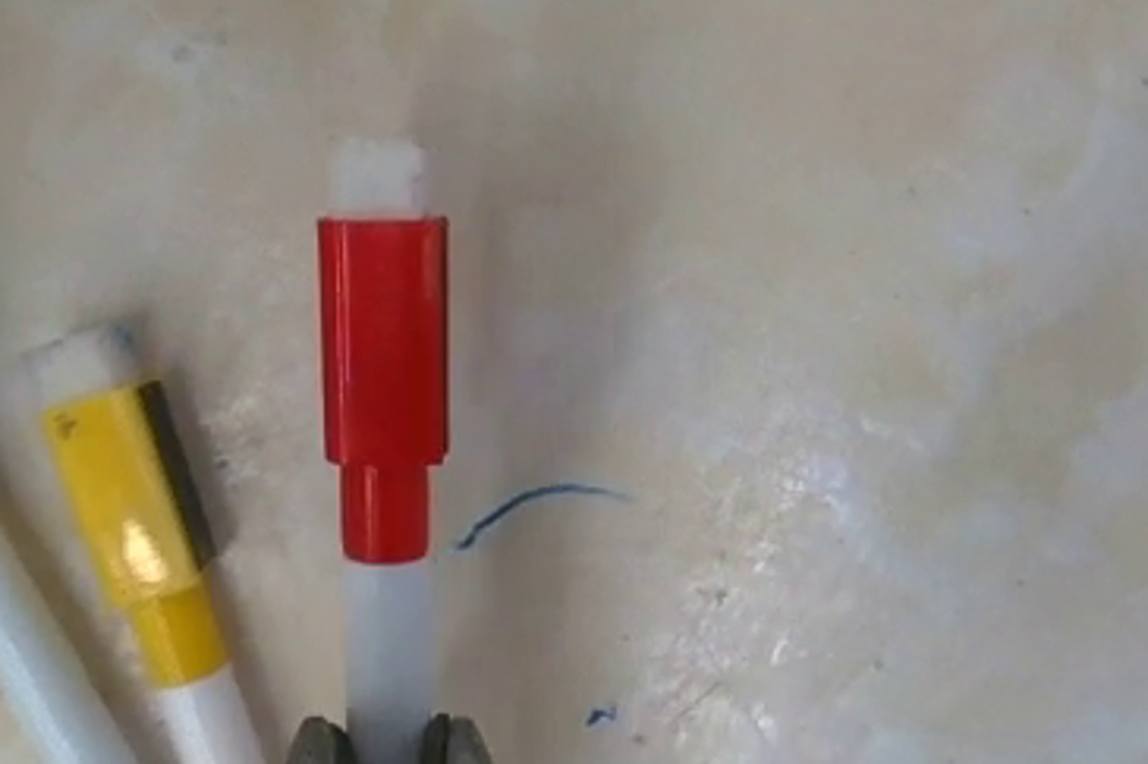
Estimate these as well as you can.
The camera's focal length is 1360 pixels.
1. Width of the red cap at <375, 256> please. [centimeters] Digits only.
1.1
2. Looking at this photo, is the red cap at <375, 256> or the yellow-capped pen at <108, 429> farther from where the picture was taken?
yellow-capped pen
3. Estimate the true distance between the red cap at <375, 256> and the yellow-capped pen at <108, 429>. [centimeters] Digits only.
4.1
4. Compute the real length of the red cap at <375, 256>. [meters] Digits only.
0.033
